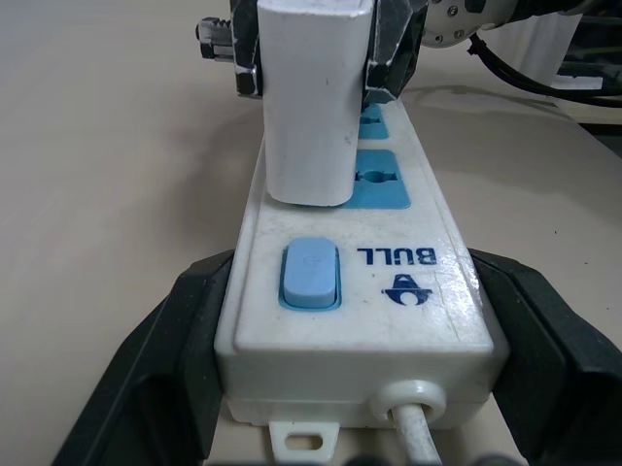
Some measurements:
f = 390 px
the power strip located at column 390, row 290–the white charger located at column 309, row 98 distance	4.4 cm
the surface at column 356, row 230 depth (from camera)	9.8 cm
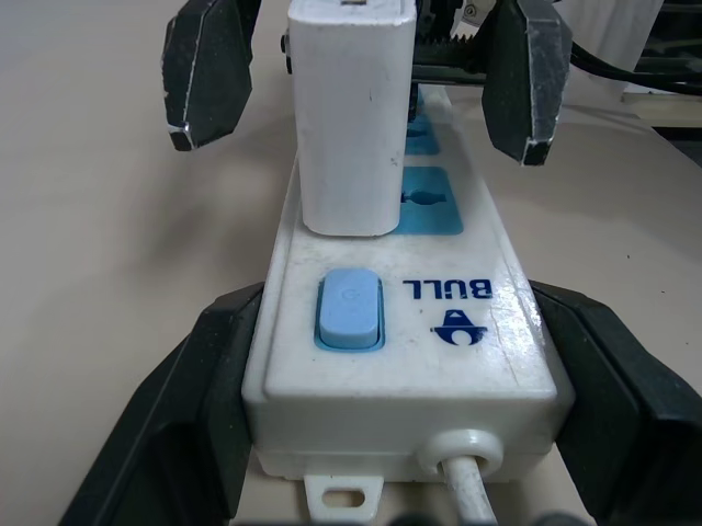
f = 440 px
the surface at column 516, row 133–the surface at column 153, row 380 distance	7.8 cm
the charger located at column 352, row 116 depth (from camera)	8.4 cm
